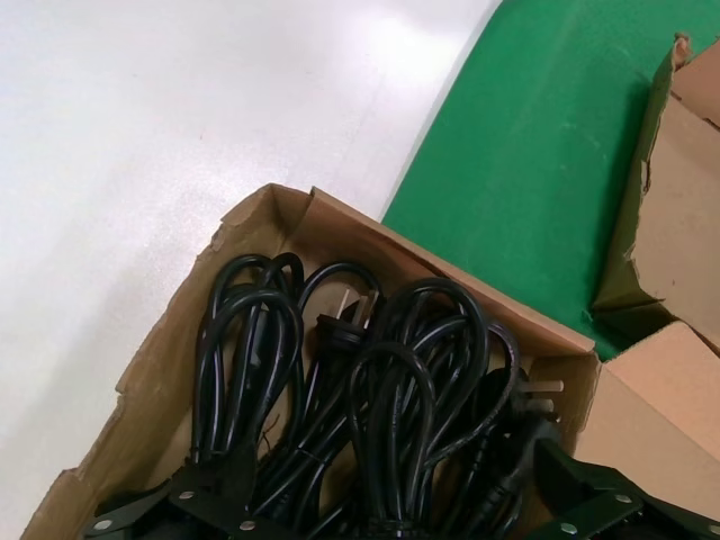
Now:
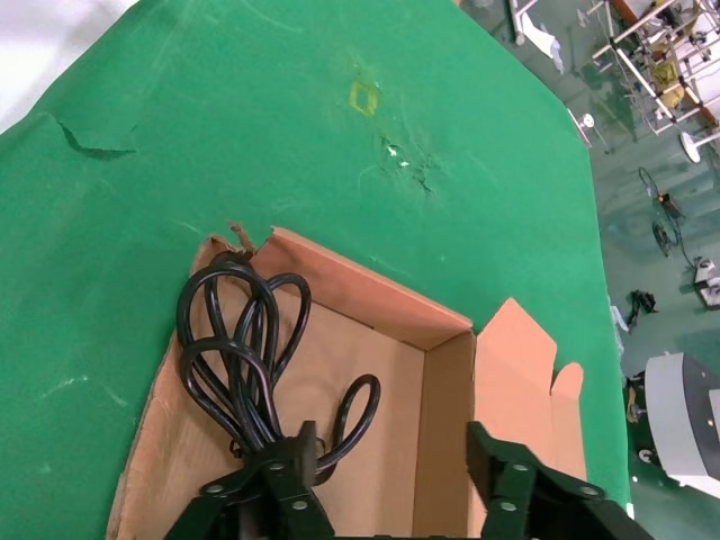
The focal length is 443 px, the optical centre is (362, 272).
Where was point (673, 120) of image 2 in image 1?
out of view
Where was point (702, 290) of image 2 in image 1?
out of view
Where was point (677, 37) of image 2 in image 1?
out of view
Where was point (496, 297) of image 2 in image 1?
out of view
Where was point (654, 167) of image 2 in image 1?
out of view
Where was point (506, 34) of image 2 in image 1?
out of view
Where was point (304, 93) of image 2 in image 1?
out of view
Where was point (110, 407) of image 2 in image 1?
[590, 146]
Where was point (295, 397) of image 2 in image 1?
[694, 182]
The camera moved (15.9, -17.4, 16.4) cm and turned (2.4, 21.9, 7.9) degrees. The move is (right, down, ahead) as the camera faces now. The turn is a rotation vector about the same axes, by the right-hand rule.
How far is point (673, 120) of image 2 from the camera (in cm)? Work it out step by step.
In image 1: out of view, so can't triangulate
Depth by eye ≈ 405.9 cm
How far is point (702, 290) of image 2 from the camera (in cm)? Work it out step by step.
In image 1: out of view, so can't triangulate
Depth by eye ≈ 325.1 cm
